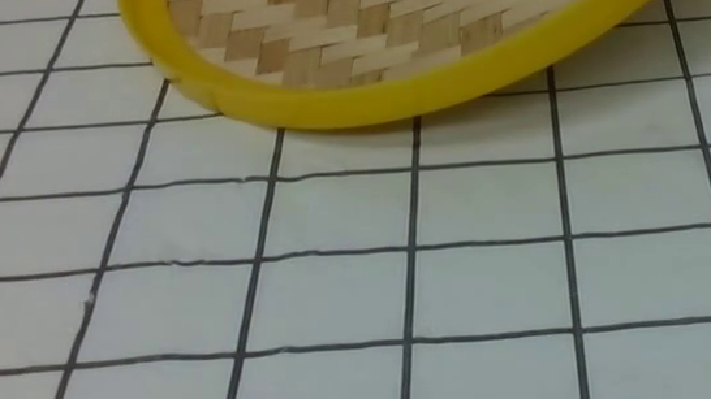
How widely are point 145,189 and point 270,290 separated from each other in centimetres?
7.2

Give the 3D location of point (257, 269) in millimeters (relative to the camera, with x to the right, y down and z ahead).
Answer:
(-29, 21, 357)

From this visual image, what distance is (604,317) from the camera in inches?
12.53

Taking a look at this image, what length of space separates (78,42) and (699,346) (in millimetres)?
283

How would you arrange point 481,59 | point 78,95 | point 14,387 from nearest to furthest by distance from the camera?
point 14,387, point 481,59, point 78,95

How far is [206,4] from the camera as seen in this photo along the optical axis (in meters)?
0.467

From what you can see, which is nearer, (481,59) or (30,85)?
(481,59)

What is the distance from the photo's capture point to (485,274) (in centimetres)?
34.0

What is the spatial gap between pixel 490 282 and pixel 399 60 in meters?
0.103

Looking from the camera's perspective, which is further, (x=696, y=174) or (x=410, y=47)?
(x=410, y=47)

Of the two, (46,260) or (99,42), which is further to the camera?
(99,42)

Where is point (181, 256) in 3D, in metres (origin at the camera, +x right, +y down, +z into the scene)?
(-0.053, 0.018, 0.368)

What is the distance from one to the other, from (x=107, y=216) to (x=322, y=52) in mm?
97

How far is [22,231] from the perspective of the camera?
389 millimetres

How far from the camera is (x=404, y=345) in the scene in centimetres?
32.2

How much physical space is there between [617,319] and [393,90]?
0.367 feet

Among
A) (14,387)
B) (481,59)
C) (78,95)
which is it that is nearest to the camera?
(14,387)

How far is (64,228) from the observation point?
15.24 inches

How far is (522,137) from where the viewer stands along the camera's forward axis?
390 mm

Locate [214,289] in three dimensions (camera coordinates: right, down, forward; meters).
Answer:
(-0.041, 0.027, 0.354)

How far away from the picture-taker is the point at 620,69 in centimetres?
41.3

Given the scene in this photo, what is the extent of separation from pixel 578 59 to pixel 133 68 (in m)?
0.167

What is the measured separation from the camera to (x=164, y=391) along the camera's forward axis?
32.3cm
